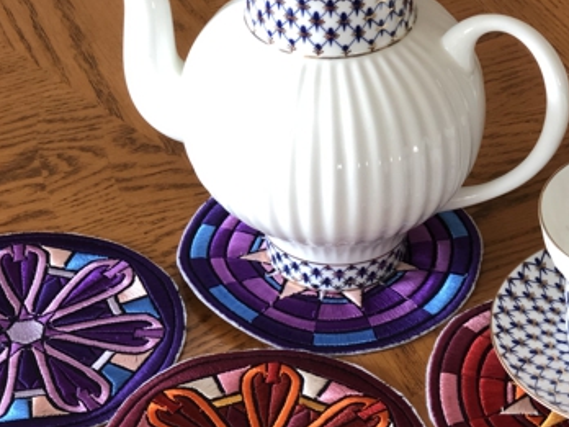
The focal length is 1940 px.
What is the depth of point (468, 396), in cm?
85.9
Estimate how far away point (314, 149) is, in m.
0.830
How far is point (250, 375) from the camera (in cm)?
85.9
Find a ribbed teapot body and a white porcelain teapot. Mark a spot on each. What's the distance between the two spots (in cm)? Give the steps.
Ribbed teapot body: pixel (331, 133), depth ≈ 82.7 cm
White porcelain teapot: pixel (324, 87), depth ≈ 82.4 cm
Gap across the image ≈ 1.9 cm
Depth gap = 82.7 − 82.4 = 0.3 cm
Distance = √(gap across the image² + depth gap²) = √(1.9² + 0.3²) = 1.9 cm
